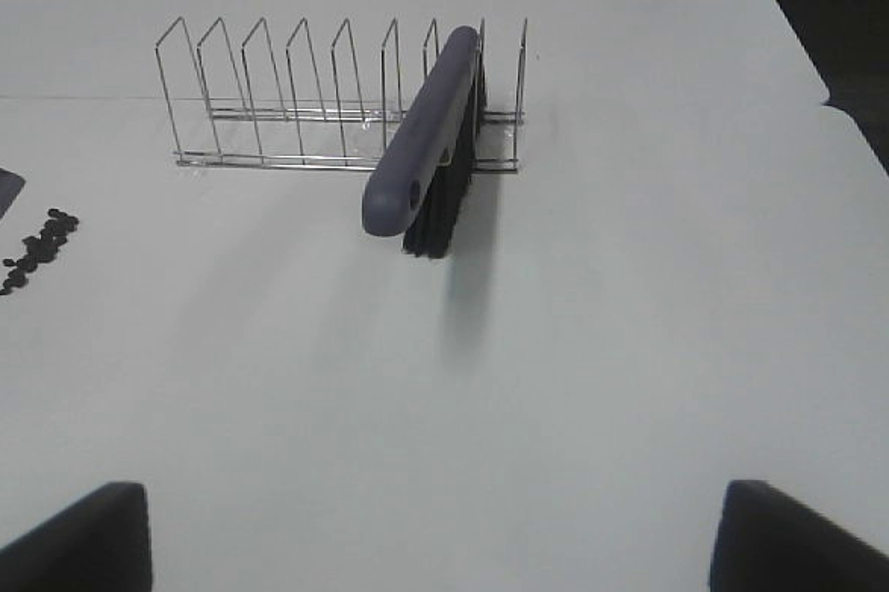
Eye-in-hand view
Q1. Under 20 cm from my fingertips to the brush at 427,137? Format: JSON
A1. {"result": false}

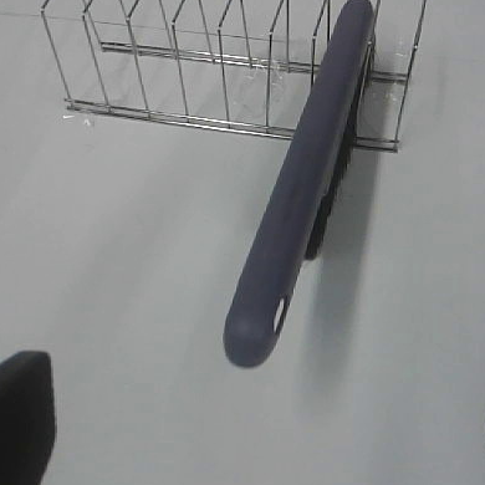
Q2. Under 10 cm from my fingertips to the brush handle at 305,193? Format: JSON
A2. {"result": false}

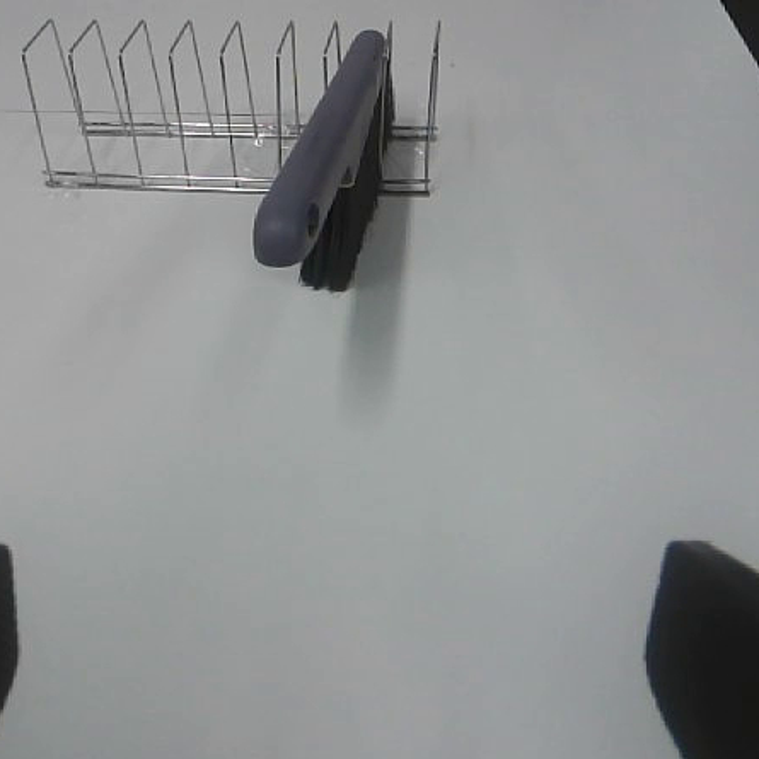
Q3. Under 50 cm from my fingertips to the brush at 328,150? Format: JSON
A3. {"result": true}

